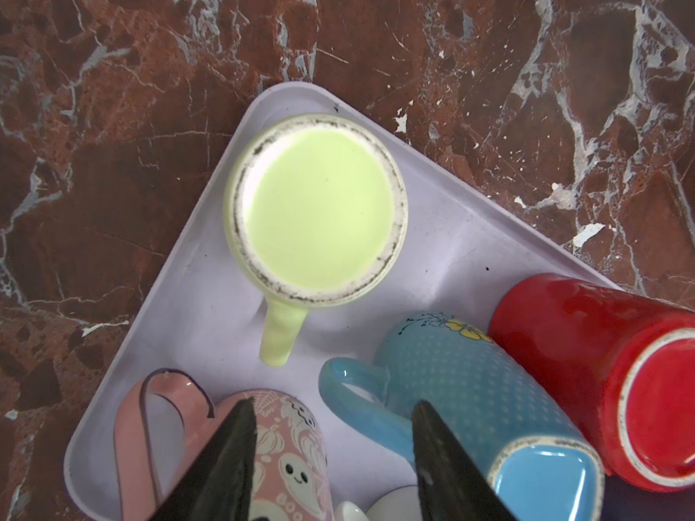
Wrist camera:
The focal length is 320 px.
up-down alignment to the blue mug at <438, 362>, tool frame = 40 mm down
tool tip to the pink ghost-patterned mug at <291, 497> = 70 mm
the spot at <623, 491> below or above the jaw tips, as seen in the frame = Below
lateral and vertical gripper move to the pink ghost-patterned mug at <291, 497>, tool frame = 19 mm to the left / 66 mm down
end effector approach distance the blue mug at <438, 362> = 58 mm
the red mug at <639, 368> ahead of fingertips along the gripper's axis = 41 mm
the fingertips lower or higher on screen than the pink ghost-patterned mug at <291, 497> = Higher
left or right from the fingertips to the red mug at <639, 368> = Right
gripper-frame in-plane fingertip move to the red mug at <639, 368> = 135 mm to the right / 26 mm down
